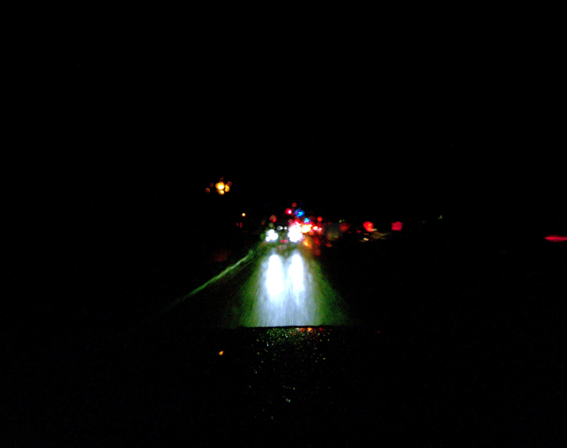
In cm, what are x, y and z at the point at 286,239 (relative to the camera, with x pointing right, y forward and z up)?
(11, 1411, -93)

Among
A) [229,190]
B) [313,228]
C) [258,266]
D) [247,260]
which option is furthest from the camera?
[313,228]

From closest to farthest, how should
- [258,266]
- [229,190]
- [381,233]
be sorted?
[258,266]
[381,233]
[229,190]

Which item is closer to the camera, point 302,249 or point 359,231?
point 302,249

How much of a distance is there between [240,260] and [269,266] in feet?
5.16

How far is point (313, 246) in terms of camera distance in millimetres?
15077

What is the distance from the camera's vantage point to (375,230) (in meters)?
12.1

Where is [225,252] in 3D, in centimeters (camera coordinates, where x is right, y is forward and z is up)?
(-351, 1180, -158)

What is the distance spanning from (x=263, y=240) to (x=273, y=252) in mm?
7538

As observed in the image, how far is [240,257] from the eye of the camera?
959cm

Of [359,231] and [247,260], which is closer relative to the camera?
[247,260]

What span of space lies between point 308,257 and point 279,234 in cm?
389

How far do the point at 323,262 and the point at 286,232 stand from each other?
6.54 m

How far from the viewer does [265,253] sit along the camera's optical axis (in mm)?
11773

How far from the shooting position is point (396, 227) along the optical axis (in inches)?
474

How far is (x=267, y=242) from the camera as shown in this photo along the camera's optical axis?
61.6 feet

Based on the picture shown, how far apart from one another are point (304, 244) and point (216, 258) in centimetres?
862

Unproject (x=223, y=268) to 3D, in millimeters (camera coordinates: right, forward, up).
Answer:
(-2245, 7313, -1554)

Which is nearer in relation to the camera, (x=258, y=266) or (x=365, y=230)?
(x=258, y=266)

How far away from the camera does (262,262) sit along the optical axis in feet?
30.2

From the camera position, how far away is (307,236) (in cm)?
2656

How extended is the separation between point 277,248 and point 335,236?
1392cm

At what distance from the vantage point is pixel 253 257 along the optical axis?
1060 centimetres
